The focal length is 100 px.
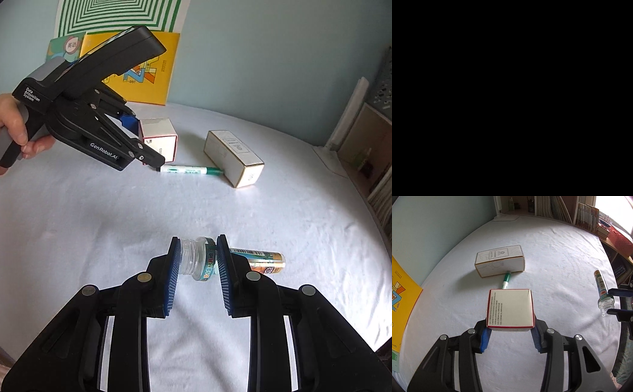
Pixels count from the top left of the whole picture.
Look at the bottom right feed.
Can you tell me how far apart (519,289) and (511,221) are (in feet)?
1.67

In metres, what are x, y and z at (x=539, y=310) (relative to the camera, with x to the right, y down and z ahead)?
(0.052, 0.032, 0.185)

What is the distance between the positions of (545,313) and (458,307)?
7.58 inches

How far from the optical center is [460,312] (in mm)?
195

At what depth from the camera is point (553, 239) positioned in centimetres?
30.5

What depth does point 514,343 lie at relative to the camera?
0.16m

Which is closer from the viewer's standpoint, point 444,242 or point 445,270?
point 445,270

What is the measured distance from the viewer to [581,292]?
19.2 cm

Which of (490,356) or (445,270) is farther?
(445,270)

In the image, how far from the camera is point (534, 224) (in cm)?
38.9

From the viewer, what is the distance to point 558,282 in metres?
0.21

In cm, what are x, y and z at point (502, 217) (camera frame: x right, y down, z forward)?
(-6.0, -47.2, 46.2)

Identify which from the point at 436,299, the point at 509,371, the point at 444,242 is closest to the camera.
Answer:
the point at 509,371

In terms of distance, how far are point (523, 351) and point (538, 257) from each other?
9.45 inches

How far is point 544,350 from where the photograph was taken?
6.5 cm

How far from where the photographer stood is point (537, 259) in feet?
0.83

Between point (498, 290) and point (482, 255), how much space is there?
0.15 meters
